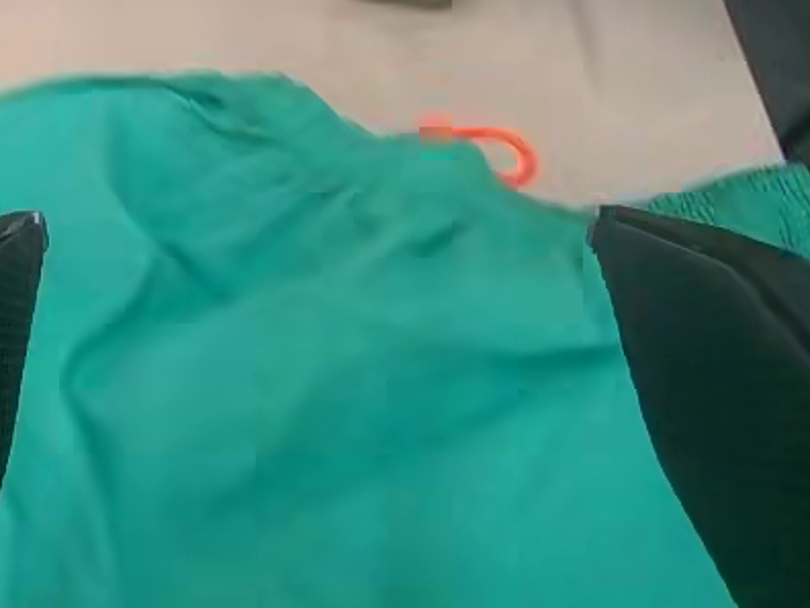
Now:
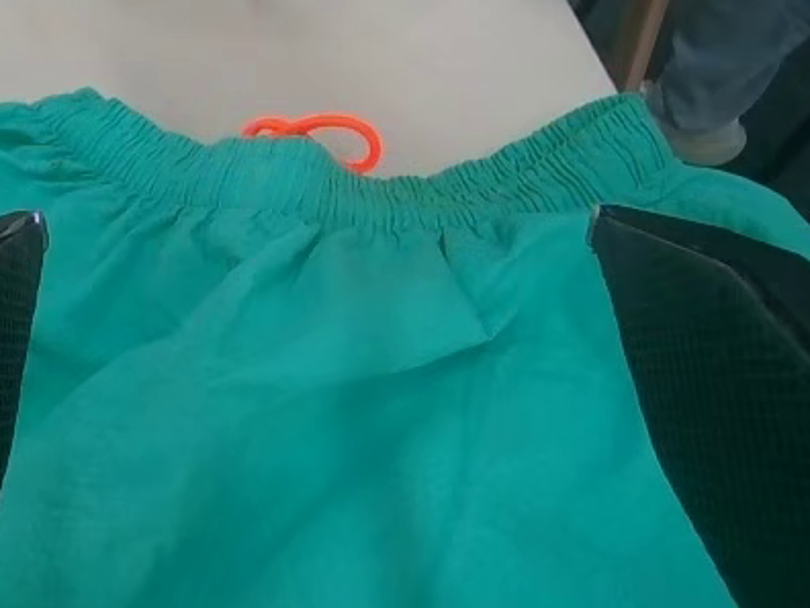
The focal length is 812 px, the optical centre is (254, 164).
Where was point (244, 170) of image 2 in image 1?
[406, 161]
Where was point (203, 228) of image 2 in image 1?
[359, 200]
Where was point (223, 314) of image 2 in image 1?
[363, 270]
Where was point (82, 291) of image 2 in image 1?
[245, 232]
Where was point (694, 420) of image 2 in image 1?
on the gripper
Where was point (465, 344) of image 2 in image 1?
[579, 343]
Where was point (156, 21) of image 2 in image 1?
[353, 34]
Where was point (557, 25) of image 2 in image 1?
[740, 98]
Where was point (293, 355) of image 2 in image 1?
[418, 315]
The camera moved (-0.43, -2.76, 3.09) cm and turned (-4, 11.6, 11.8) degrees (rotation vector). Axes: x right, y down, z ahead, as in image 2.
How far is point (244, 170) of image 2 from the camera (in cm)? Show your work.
Same point in image 1: (406, 161)
Lens distortion: small
Without the rotation = (406, 161) rotated by (4, -11.6, -11.8) degrees = (232, 91)
Disparity in y = 91 − 170 = -79 px
Pixels from centre = 91 − 164 = -73 px
Depth = (focal length × move down − pixels from centre × move ahead) / disparity = (812 × (-2.76) − (-73) × 3.09) / (-79) = (-2241.12 − (-225.57)) / (-79) = -2015.55 / (-79) = 25.5 cm
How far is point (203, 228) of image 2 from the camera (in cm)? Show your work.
Same point in image 1: (359, 200)
Lens distortion: small
Without the rotation = (359, 200) rotated by (4, -11.6, -11.8) degrees = (194, 138)
Disparity in y = 138 − 228 = -90 px
Pixels from centre = 138 − 164 = -26 px
Depth = (focal length × move down − pixels from centre × move ahead) / disparity = (812 × (-2.76) − (-26) × 3.09) / (-90) = (-2241.12 − (-80.34)) / (-90) = -2160.78 / (-90) = 24.0 cm
